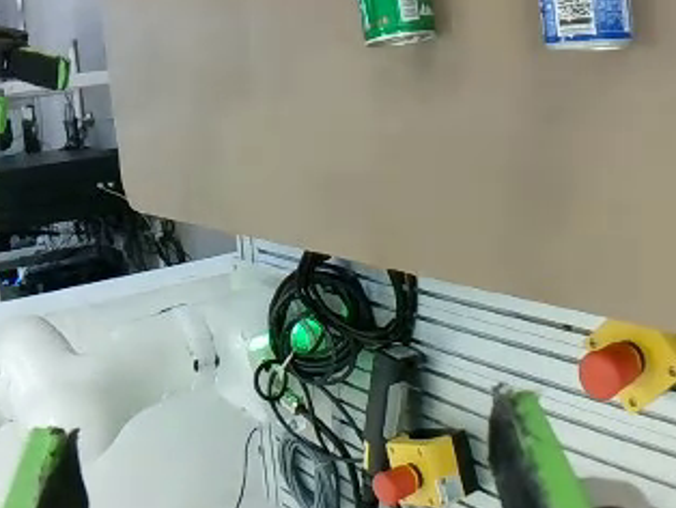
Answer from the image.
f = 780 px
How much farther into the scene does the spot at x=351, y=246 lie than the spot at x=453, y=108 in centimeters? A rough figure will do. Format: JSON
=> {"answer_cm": 14}
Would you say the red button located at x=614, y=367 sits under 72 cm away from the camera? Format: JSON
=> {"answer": true}
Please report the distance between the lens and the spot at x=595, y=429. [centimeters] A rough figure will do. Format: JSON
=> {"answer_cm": 68}
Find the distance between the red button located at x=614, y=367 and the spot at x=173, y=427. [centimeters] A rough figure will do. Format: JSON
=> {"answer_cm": 159}
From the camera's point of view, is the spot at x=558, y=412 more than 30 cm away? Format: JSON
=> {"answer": true}
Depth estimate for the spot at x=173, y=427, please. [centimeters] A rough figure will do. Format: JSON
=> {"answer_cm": 195}
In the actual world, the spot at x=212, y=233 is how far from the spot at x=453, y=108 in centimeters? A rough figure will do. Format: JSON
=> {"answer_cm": 238}
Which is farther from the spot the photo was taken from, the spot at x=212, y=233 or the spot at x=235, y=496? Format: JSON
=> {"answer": "spot at x=212, y=233"}
